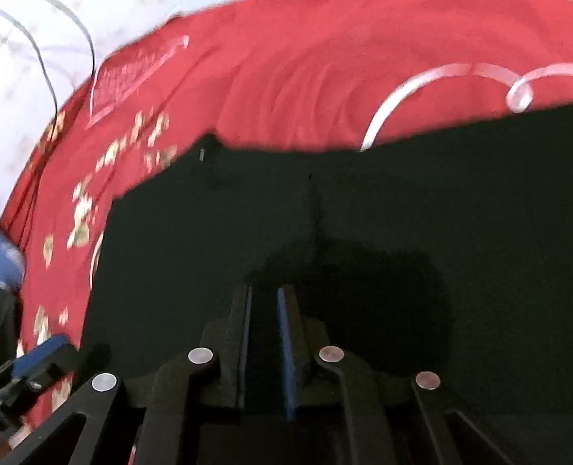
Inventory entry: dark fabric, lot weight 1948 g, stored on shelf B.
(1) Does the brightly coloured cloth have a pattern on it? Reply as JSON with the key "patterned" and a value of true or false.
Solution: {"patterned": true}
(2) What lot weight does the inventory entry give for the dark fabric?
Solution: 1948 g
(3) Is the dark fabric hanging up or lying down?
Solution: The dark fabric is lying down, spread out over another cloth.
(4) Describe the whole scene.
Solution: A plain, very dark piece of fabric lies on a red cloth with a pale printed pattern. The black fingers of a gripper reach in from the bottom, with a few pale round dots near them. Thin dark cables show at the left edge.
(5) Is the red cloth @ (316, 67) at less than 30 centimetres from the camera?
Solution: Yes
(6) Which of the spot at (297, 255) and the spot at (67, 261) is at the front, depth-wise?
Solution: Pretty sure it's the spot at (297, 255).
